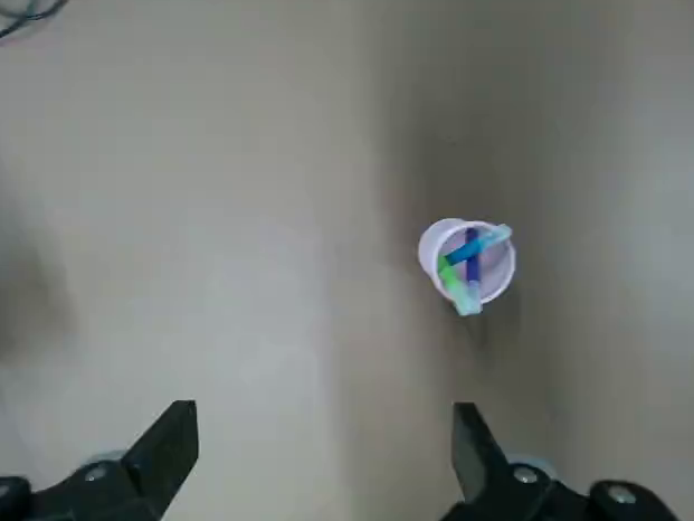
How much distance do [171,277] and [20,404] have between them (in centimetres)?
27.4

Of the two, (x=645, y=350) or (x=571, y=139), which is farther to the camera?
(x=645, y=350)

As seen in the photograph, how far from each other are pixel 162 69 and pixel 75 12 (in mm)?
111

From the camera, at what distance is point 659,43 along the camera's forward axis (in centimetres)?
51.6

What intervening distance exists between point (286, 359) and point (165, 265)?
0.196 m

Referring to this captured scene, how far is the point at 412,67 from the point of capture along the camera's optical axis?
515 mm

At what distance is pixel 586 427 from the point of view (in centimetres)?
60.2

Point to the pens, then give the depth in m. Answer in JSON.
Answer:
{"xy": [473, 263], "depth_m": 0.496}

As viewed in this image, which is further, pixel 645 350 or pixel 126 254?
pixel 645 350

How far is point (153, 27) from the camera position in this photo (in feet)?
1.642

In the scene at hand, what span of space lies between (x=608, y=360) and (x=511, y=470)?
1.942 feet

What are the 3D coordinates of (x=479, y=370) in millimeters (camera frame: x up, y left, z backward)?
(-150, -180, -583)

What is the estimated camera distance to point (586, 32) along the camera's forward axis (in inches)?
20.16

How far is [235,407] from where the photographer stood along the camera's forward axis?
0.582 m

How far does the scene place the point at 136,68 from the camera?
0.508m

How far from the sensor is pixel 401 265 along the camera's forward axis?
0.556 metres

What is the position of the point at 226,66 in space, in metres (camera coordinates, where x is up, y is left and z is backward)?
(0.227, 0.141, -0.509)
